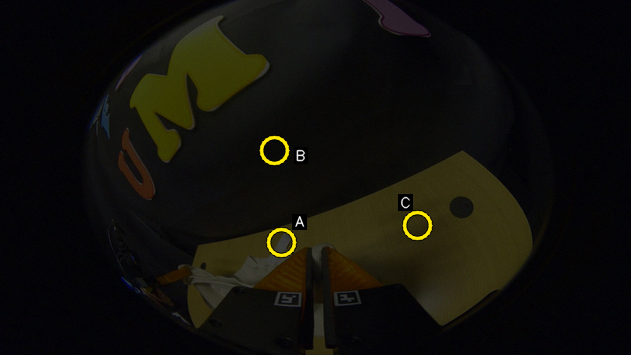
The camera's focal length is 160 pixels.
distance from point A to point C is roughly 0.323 m
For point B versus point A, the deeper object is point A.
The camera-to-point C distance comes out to 0.248 m.
